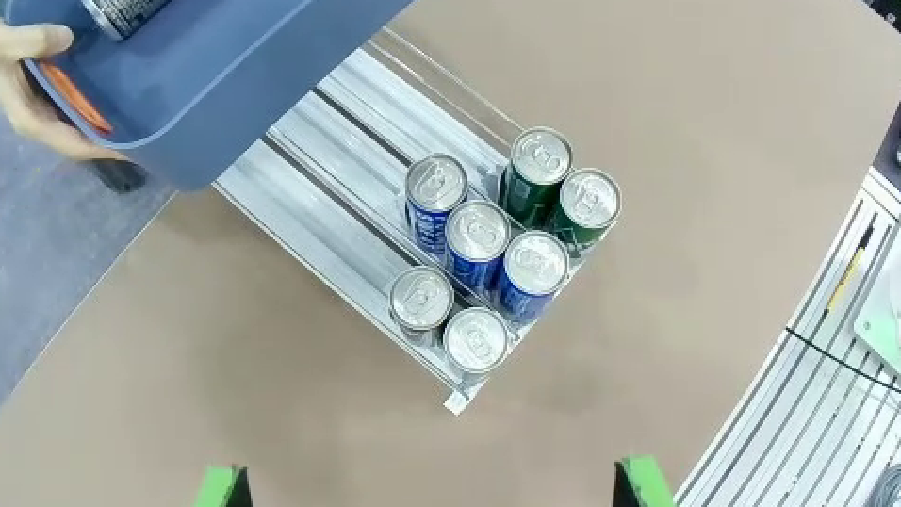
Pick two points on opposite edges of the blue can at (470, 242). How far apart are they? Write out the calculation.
Real size ≈ 4.6 cm
Endpoints: (447, 233), (501, 254)
Apparent size = sqrt((501 - 447)^2 + (254 - 233)^2) = 58 px
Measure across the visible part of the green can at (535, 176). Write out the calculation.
Real size ≈ 4.4 cm
Endpoints: (508, 164), (558, 186)
Apparent size = sqrt((558 - 508)^2 + (186 - 164)^2) = 55 px
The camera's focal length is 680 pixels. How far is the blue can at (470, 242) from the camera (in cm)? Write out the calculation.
Depth = focal length * real size / apparent size = 680 * 4.6 / 58 = 53.9 cm
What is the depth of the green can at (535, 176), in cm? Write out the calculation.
Depth = focal length * real size / apparent size = 680 * 4.4 / 55 = 54.4 cm
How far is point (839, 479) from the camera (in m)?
0.744
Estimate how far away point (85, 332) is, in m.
0.655
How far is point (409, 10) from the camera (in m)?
0.742
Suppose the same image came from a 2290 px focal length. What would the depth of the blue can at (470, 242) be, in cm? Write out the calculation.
Depth = focal length * real size / apparent size = 2290 * 4.6 / 58 = 181.6 cm
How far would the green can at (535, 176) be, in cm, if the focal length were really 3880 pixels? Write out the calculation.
Depth = focal length * real size / apparent size = 3880 * 4.4 / 55 = 310.4 cm
